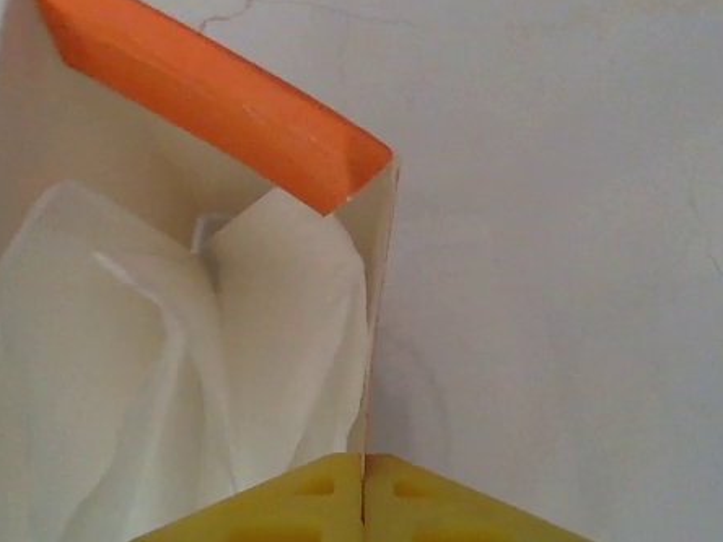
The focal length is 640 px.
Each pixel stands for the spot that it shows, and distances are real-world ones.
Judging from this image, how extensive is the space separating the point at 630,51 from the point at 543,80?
0.110ft

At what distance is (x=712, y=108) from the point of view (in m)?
0.219

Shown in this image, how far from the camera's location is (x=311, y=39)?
8.39 inches

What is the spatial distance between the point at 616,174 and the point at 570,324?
5.3 centimetres

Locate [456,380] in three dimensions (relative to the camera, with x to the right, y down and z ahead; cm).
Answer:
(3.0, 3.5, 20.4)

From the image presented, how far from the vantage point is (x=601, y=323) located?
20.9 centimetres

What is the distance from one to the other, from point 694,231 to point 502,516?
0.176m

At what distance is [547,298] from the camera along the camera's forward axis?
8.21 inches

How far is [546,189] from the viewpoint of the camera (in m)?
0.212

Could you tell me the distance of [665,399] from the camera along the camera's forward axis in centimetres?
20.7

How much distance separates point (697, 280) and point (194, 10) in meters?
0.191

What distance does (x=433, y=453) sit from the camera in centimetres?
20.1

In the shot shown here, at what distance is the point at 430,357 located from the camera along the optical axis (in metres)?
0.204

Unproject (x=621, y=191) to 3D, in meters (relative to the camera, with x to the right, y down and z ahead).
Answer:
(0.087, -0.027, 0.214)

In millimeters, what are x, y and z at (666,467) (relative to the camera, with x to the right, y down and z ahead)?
(97, 63, 205)

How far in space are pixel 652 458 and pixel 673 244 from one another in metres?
0.070

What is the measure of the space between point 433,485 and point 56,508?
0.143m

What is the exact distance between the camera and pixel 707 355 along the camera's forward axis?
20.9 cm
